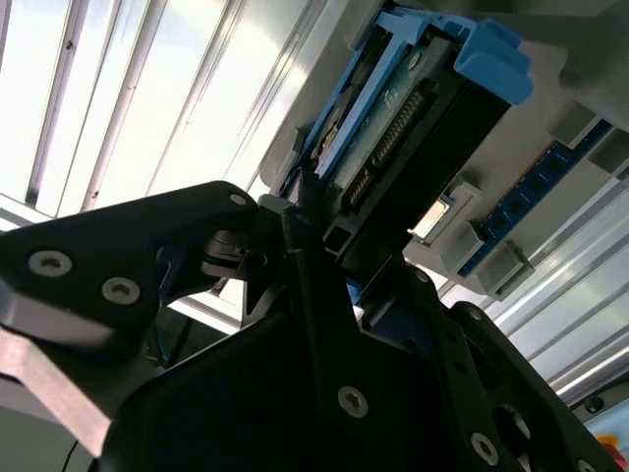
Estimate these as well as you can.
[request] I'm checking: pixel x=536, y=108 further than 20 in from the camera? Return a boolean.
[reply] false
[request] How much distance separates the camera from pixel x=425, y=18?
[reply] 4.6 in
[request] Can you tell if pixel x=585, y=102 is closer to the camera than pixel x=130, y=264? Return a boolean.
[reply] false
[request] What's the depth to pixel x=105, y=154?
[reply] 11.0 in
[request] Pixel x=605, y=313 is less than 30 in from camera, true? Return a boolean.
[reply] true
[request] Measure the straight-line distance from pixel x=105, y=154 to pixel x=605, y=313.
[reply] 16.6 in
